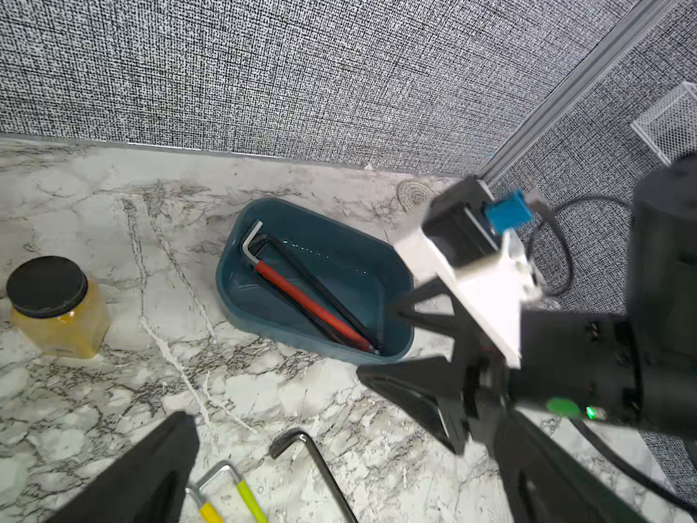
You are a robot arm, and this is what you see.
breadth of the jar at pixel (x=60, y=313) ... 9.5 cm
